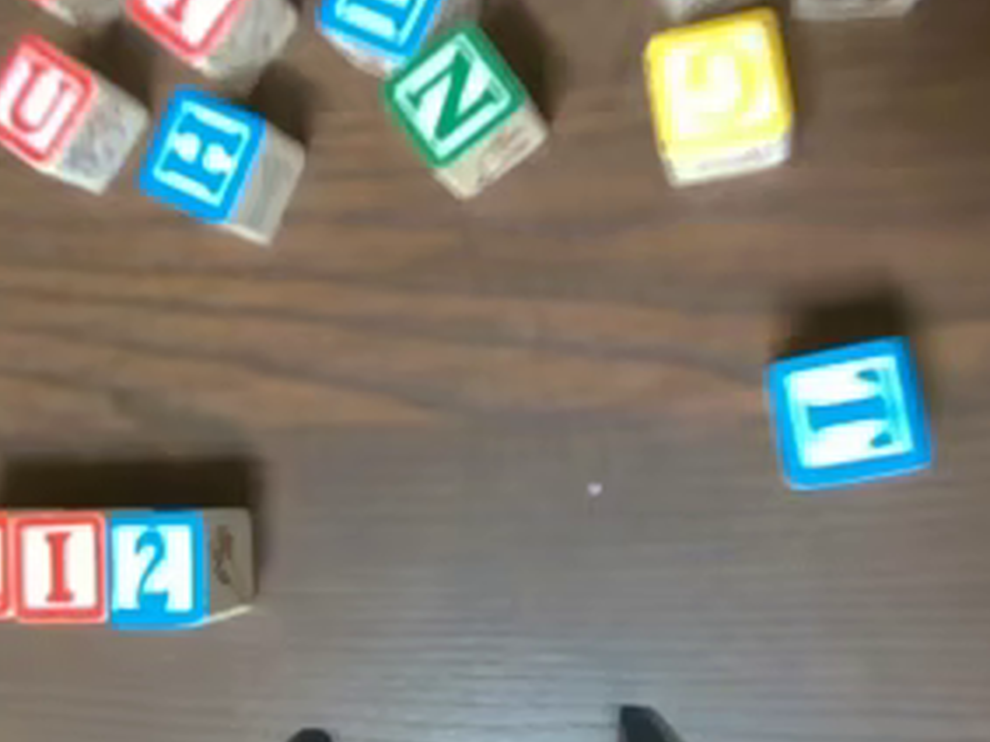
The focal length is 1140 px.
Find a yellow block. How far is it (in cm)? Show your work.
Location: (722, 103)
Endpoints: (650, 101), (784, 72)
Size in the image = √((784 - 650)² + (101 - 72)²) = 137 px
Actual size ≈ 3.1 cm
Distance from the camera = focal length × actual size / size in the image = 1140 × 3.1 / 137 = 25.8 cm
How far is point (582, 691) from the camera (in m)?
0.30
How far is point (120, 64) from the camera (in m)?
0.35
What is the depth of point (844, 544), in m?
0.28
